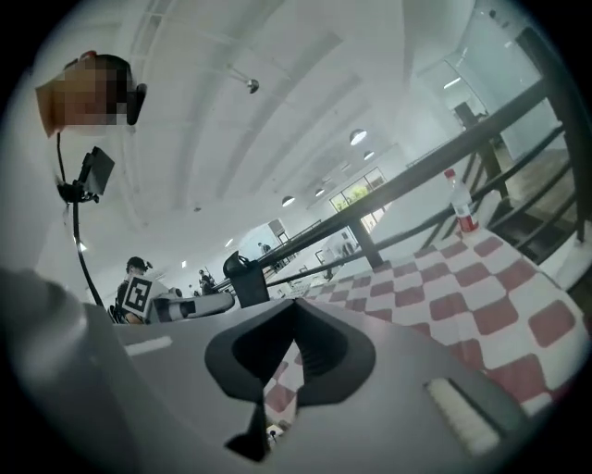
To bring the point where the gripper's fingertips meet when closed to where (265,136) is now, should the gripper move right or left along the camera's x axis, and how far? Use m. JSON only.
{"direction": "left", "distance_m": 0.834}

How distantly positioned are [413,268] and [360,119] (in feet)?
18.466

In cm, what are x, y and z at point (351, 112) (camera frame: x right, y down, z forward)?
(175.0, -386.1, 346.3)

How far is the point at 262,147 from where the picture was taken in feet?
11.679

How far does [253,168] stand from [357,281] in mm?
4593

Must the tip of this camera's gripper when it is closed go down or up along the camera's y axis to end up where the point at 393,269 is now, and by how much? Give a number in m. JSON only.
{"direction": "down", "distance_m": 0.087}

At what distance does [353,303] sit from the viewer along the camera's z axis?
458mm

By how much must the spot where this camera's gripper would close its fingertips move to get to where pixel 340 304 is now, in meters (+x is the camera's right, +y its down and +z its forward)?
(0.178, 0.220, 0.392)

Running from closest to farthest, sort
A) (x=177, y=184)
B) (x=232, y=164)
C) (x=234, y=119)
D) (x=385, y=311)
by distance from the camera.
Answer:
(x=385, y=311) < (x=234, y=119) < (x=177, y=184) < (x=232, y=164)

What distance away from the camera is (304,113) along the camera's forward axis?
3067 mm

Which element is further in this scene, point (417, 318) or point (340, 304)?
point (340, 304)

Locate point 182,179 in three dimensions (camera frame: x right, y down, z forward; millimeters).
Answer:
(-2853, -1371, 2807)

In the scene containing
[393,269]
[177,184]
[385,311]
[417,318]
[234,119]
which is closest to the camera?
[417,318]

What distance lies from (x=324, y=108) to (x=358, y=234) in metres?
4.290

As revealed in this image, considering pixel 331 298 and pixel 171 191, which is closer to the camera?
pixel 331 298

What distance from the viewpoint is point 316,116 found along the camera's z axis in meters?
3.297

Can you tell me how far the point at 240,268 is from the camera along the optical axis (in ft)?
3.376

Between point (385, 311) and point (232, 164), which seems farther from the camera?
point (232, 164)

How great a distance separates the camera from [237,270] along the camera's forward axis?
1.051 metres

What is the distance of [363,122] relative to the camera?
386.7 centimetres

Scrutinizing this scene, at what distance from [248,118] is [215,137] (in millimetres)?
829

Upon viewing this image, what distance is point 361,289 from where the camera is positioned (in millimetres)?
506

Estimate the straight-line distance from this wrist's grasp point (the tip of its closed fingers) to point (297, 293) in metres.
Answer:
0.792

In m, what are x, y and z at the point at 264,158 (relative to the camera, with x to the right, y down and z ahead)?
(-1.021, -2.345, 4.013)

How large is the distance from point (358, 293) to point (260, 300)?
764 mm

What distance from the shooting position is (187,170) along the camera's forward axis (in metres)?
2.701

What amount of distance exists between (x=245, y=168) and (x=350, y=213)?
4.273 metres
